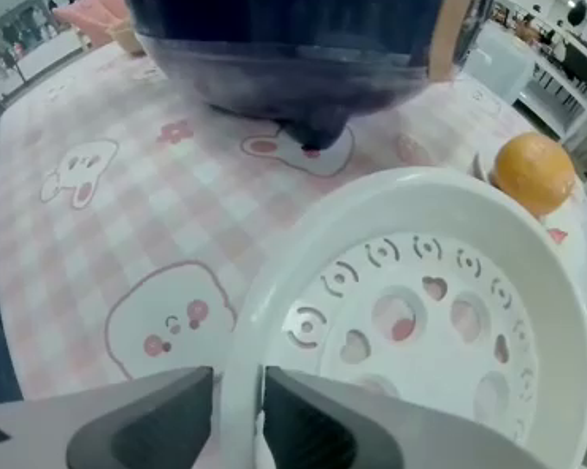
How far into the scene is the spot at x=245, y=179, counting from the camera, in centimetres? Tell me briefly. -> It's about 17.6 centimeters away.
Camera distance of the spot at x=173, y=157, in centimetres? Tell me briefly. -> I'd estimate 18.2 centimeters.
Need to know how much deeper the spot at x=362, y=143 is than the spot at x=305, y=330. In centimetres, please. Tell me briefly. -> 8.6 centimeters, approximately.
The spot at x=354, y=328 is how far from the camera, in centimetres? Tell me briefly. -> I'd say 13.2 centimeters.
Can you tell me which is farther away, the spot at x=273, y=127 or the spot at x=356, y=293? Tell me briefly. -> The spot at x=273, y=127 is farther.
